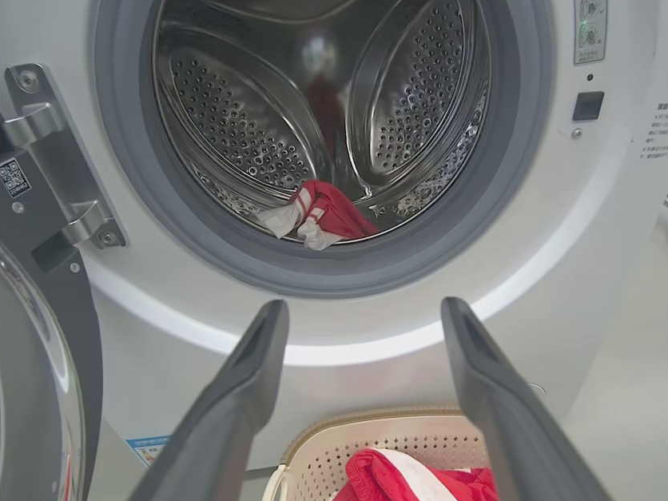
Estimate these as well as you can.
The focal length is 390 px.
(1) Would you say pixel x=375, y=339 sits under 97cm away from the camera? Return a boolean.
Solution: True
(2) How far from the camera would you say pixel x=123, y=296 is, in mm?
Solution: Maybe 329mm.
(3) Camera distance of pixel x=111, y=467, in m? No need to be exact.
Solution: That's 0.55m.
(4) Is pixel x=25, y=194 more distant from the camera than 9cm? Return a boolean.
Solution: True
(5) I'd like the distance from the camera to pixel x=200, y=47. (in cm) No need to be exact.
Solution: The camera is 54cm from pixel x=200, y=47.
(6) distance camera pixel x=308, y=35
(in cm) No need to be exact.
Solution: It's roughly 50cm from the lens.
